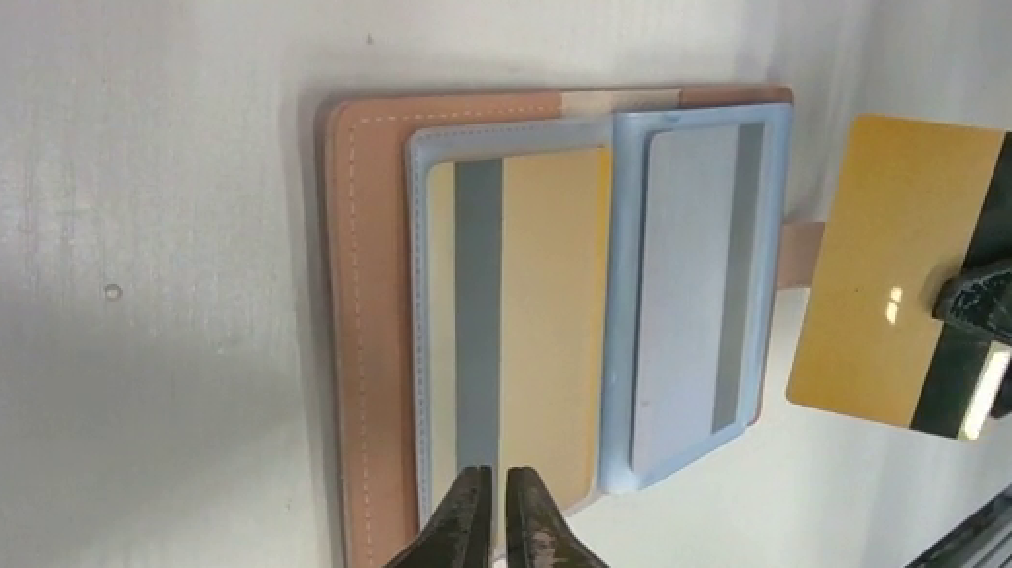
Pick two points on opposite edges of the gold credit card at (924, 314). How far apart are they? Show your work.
True size ~ 8.0 cm
Edges: (897, 424), (973, 126)
Size in the image = sqrt((973 - 897)**2 + (424 - 126)**2) = 308 px
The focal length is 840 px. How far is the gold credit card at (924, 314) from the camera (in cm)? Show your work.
Distance from the camera = focal length * true size / size in the image = 840 * 8.0 / 308 = 21.8 cm
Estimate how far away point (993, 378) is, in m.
0.224
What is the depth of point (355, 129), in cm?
13.9
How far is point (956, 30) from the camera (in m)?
0.320
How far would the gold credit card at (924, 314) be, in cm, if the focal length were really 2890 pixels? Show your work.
Distance from the camera = focal length * true size / size in the image = 2890 * 8.0 / 308 = 75.1 cm
